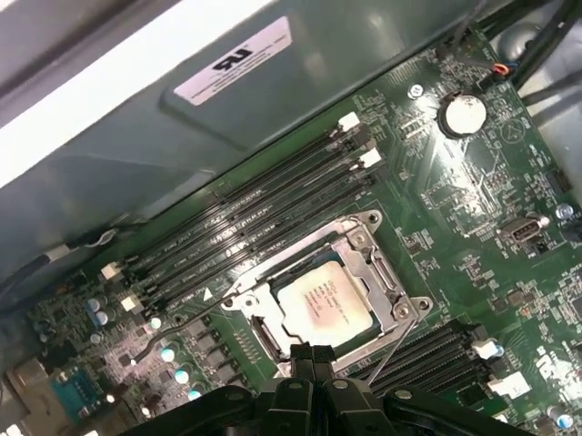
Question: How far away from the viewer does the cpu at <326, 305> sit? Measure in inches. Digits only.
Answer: 7.8

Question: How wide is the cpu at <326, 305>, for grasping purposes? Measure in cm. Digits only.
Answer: 4.5

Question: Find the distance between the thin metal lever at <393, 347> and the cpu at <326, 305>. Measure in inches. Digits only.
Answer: 1.9

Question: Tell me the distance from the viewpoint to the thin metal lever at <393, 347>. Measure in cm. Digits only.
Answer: 20.5

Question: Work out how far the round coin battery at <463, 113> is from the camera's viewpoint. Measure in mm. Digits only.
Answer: 184

